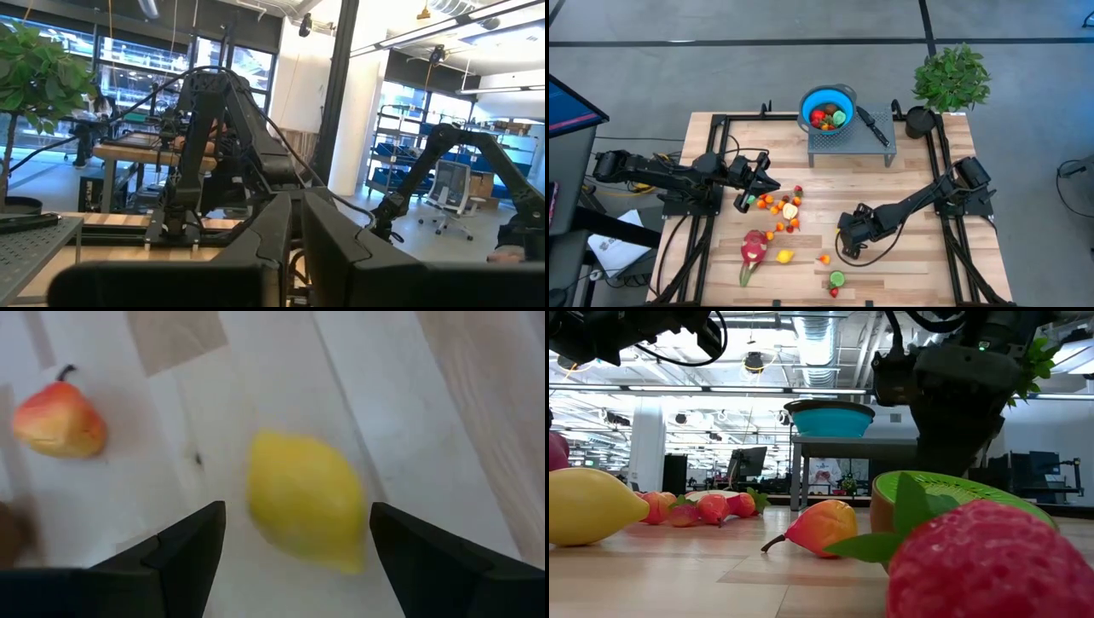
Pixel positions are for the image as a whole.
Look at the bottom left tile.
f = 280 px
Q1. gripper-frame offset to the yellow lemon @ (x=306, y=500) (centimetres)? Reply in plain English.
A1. Seen from the gripper's frame, the fingertips reach the yellow lemon @ (x=306, y=500) by moving 0.3 centimetres right, 0.3 centimetres up and 0.5 centimetres forward.

